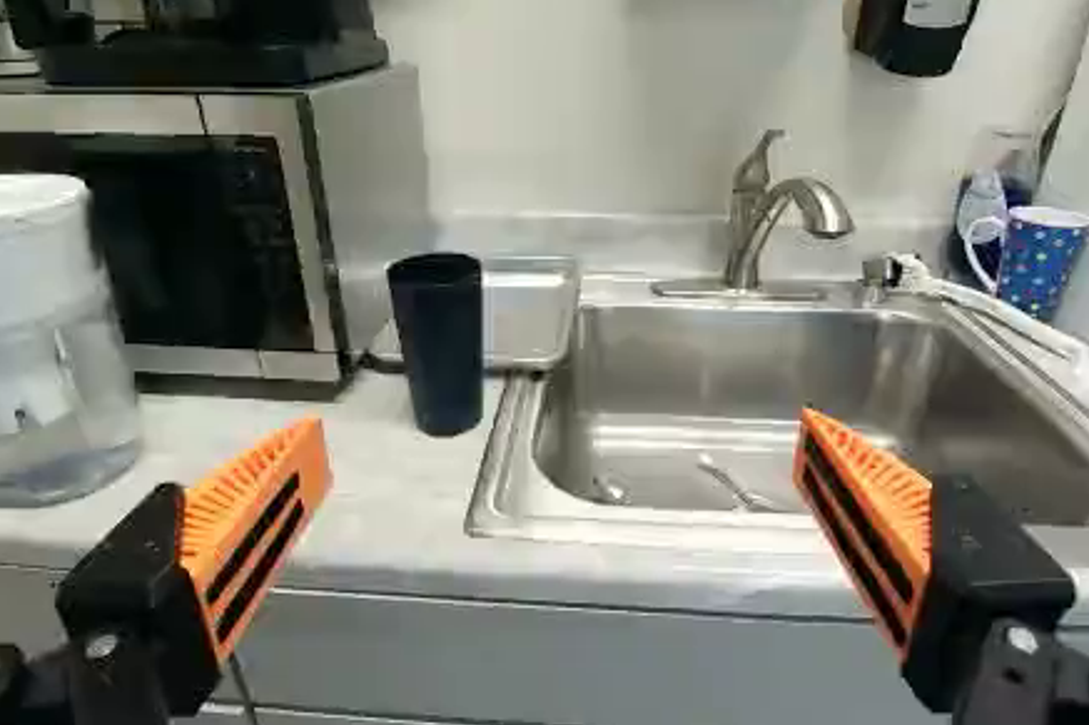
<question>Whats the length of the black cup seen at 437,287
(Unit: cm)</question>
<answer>17.9 centimetres</answer>
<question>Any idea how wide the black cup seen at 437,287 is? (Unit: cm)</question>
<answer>7.5 centimetres</answer>
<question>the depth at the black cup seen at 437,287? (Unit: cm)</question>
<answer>53.8 centimetres</answer>
